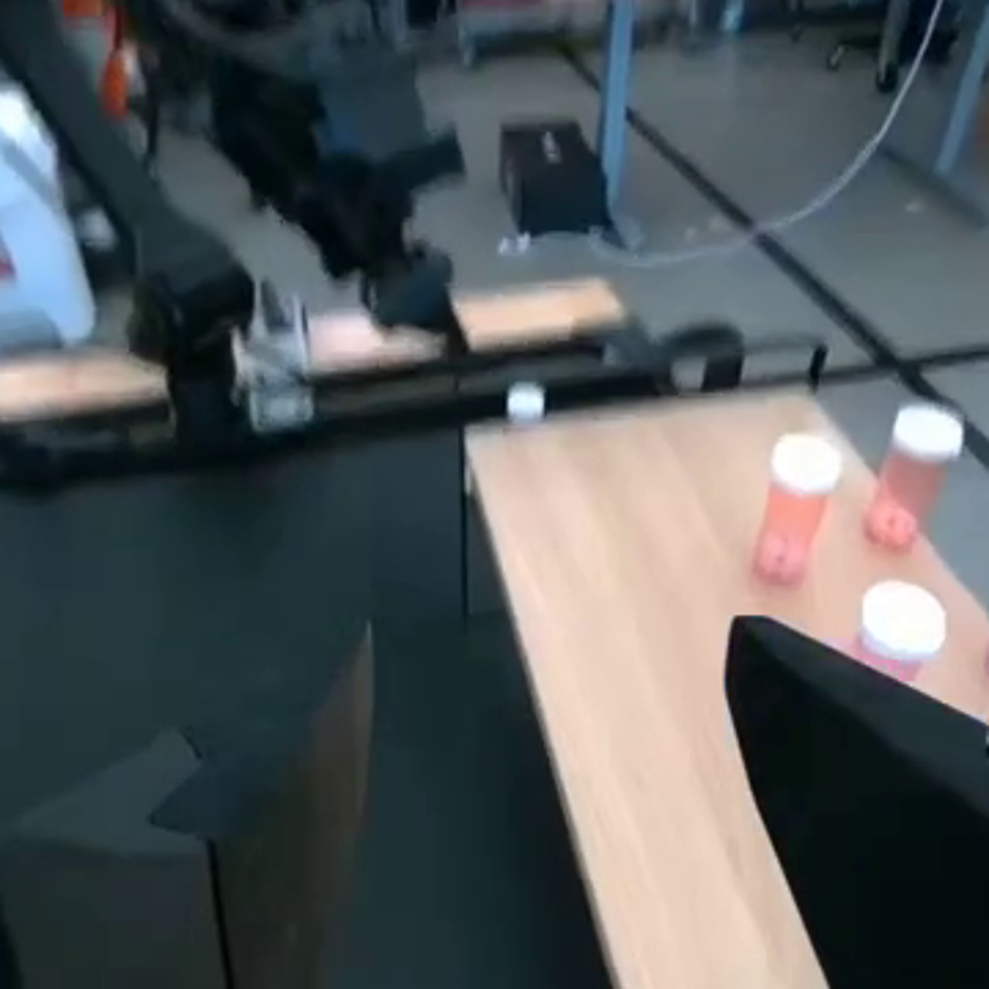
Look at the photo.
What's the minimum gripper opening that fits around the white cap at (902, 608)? Looks like 2.8 cm.
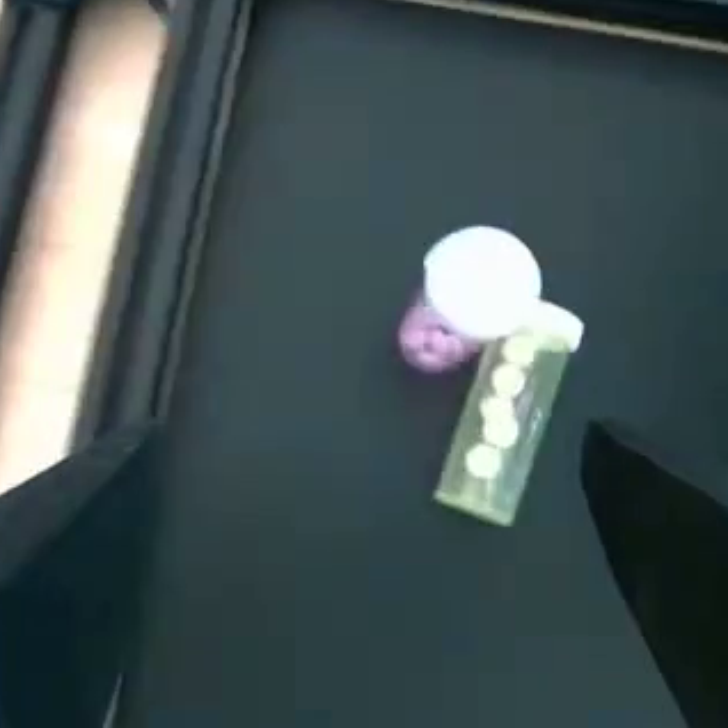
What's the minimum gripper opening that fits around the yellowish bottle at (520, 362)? Looks like 2.4 cm.
